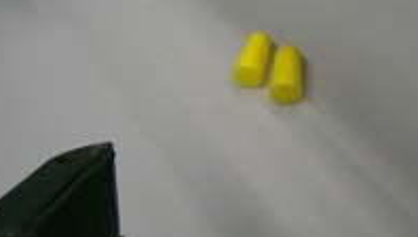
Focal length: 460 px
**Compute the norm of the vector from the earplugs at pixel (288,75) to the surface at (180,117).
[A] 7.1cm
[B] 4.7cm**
[B]

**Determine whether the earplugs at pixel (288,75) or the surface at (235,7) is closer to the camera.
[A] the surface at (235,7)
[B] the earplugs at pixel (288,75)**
[B]

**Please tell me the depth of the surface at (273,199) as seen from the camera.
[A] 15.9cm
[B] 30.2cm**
[A]

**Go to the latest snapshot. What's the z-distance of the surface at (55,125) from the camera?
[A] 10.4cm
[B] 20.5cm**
[B]

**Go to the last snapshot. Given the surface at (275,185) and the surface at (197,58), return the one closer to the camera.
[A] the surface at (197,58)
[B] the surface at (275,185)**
[B]

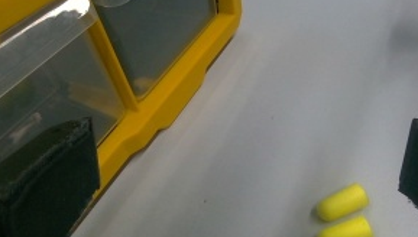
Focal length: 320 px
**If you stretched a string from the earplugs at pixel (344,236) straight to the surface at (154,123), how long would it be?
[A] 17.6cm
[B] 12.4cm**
[B]

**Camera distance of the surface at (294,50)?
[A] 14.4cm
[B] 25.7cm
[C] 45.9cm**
[B]

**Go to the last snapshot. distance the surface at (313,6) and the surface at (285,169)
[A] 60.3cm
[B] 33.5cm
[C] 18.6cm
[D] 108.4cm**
[C]

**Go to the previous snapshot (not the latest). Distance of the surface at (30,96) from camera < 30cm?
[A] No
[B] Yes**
[B]

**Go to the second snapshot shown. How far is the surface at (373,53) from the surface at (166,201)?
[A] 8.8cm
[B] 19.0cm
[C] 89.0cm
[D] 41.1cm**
[B]

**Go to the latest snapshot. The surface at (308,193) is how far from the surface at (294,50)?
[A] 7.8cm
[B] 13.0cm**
[B]

